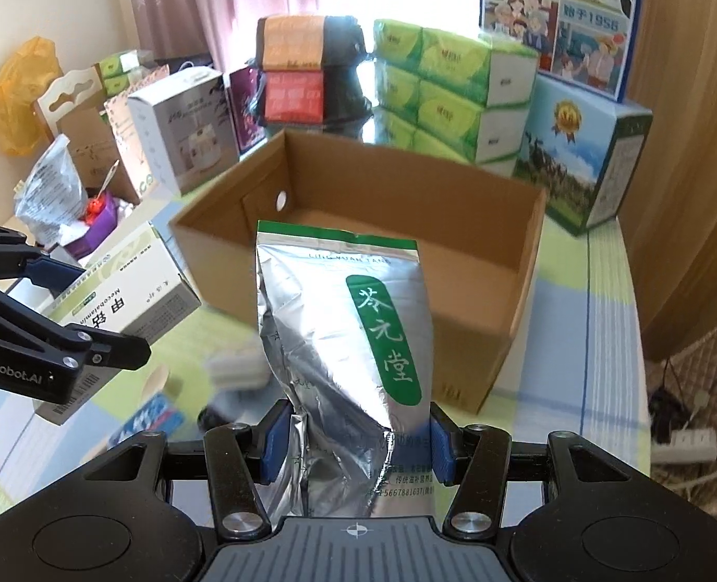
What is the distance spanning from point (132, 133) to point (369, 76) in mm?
922

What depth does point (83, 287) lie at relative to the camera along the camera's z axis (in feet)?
0.65

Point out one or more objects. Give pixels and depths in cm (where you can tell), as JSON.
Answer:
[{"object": "blue carton", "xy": [582, 159], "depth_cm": 44.0}, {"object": "medicine box", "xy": [133, 289], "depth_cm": 18.8}, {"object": "crinkled silver foil pouch", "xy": [342, 331], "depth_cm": 12.4}, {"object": "cardboard box", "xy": [488, 321]}]

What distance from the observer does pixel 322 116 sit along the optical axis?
56.7 cm

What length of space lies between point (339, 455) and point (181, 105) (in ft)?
1.95

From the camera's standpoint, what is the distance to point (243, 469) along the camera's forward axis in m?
0.07

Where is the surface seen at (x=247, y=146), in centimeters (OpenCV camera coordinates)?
(-21.0, -27.9, 69.0)

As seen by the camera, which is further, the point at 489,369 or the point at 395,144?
the point at 395,144

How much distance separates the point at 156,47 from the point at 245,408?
1.96 m

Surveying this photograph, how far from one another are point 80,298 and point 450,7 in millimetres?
1681

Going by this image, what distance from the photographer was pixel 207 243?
336 millimetres

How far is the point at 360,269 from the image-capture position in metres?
0.14

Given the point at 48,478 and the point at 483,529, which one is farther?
the point at 48,478

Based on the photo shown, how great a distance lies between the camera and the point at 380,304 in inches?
5.20

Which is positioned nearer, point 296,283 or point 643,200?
point 296,283

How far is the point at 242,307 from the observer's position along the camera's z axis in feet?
1.32

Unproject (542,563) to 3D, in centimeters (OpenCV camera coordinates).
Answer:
(2.7, 3.9, 4.1)

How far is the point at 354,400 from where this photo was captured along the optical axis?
0.11m
